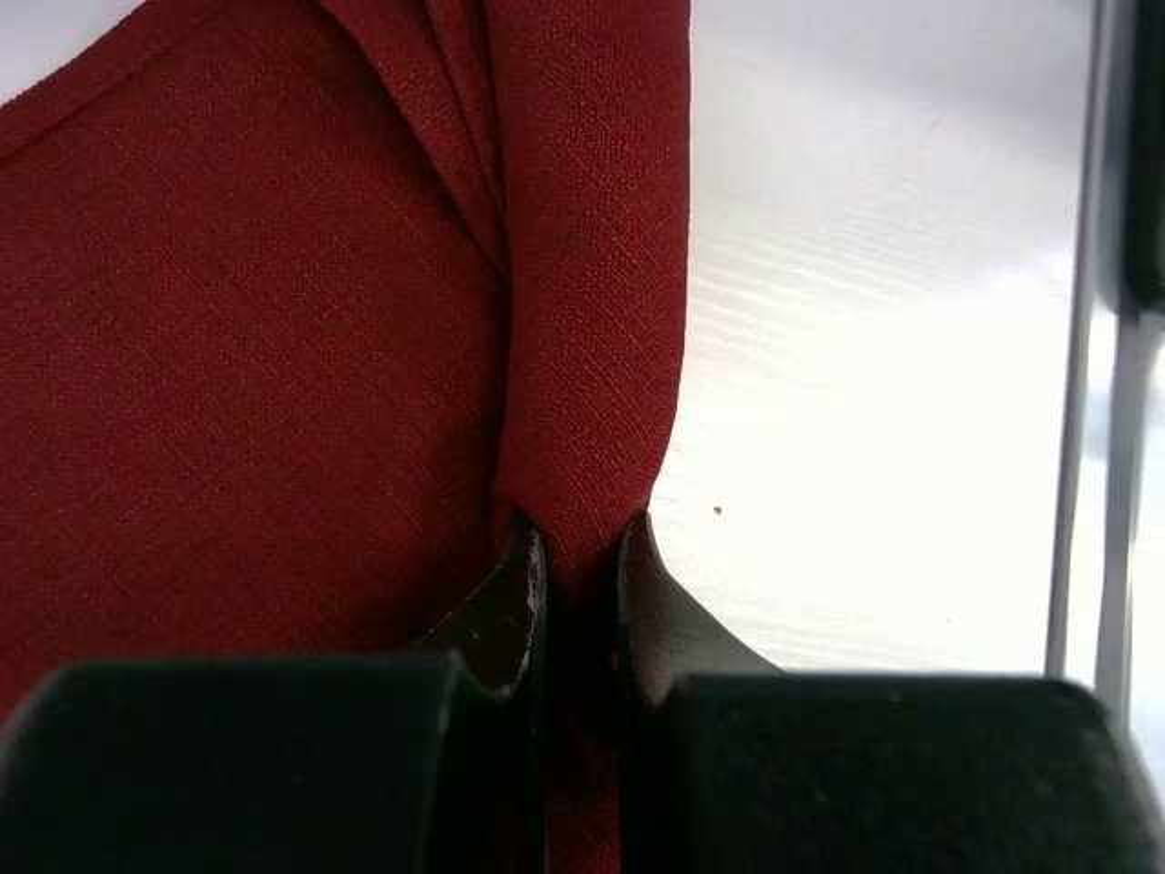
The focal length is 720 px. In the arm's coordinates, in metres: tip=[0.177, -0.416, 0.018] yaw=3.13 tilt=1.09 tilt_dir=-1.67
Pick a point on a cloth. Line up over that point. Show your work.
Cloth: at (346, 255)
Going straight down, the gripper lands at: (574, 533)
Gap right in the image ≈ -0.053 m
Gap up in the image ≈ 0.061 m
Image right, in the arm's axes = (cos(yaw), sin(yaw)) = (cos(3.13), sin(3.13)) = (-1.000, 0.012)
Image up, in the arm's axes = (-sin(yaw), cos(yaw)) = (-0.012, -1.000)
Move = gap right · image right + gap up · image up = -0.053 · (-1.000, 0.012) + 0.061 · (-0.012, -1.000) = (0.052, -0.062) m
Target = tip + move = (0.177, -0.416) + (0.052, -0.062) = (0.229, -0.478) m
Distance to move = √(0.052² + (-0.062)²) = 0.081 m
Lined up before the move (within 0.02 m)? 0.081 ≥ 0.02, so no
